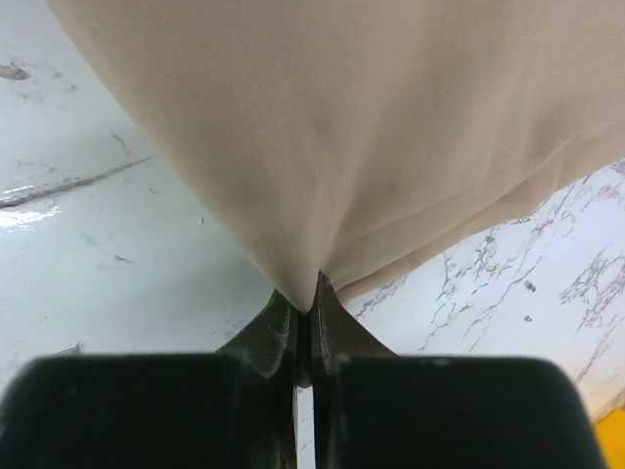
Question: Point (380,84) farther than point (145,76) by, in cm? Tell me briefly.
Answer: Point (380,84) sits 3.6 centimeters further back.

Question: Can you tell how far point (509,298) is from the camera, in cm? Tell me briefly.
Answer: Around 23.1 centimeters.

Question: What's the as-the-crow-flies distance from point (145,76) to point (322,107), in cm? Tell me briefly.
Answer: Just about 5.3 centimeters.

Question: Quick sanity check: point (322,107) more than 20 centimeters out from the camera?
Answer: no

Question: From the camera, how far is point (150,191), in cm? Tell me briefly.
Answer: That's 12.0 centimeters.

